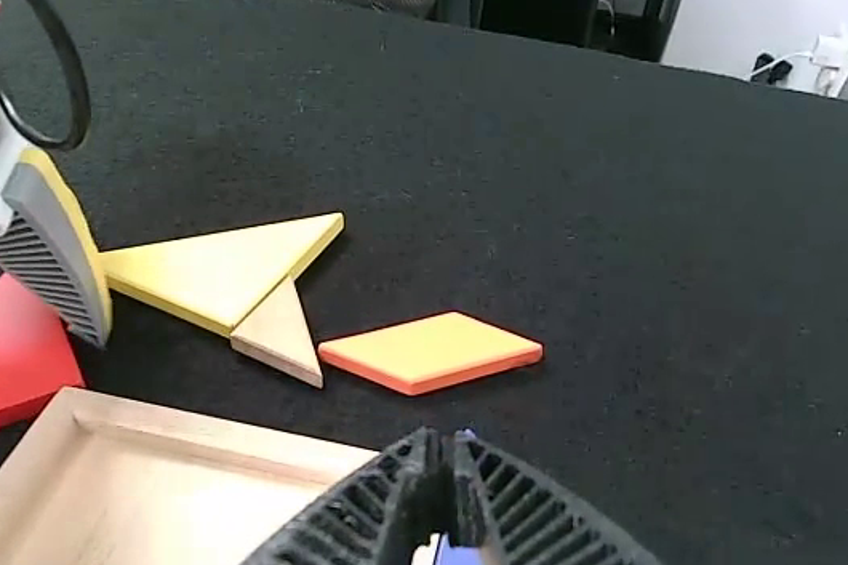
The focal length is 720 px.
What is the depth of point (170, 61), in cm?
35.5
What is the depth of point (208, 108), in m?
0.332
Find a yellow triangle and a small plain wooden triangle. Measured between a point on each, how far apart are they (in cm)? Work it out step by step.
Yellow triangle: pixel (210, 279), depth ~ 26.0 cm
Small plain wooden triangle: pixel (271, 335), depth ~ 24.5 cm
Difference in the image plane ~ 3.3 cm
Depth difference = 26.0 - 24.5 = 1.5 cm
Distance = sqrt(difference in the image plane**2 + depth difference**2) = sqrt(3.3**2 + 1.5**2) = 3.6 cm
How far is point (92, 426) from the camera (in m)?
0.215
